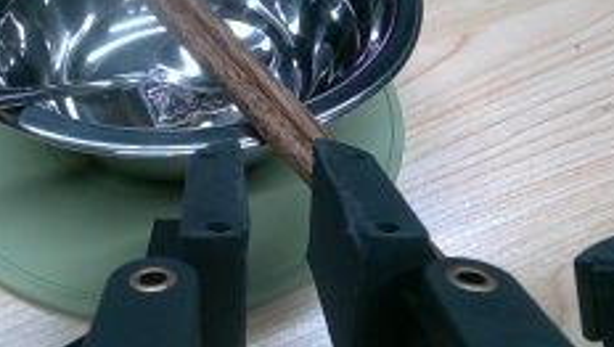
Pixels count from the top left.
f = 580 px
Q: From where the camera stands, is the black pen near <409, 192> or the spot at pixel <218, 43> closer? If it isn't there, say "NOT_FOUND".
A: NOT_FOUND
Q: Where in the image do you see a bowl, and how far from the camera (in millimetres)? If it isn't there, say "NOT_FOUND".
A: <189, 101>, 181 millimetres
Q: Seen from the camera, which is farther off, the spot at pixel <287, 109> or the spot at pixel <329, 51>?
A: The spot at pixel <329, 51> is deeper.
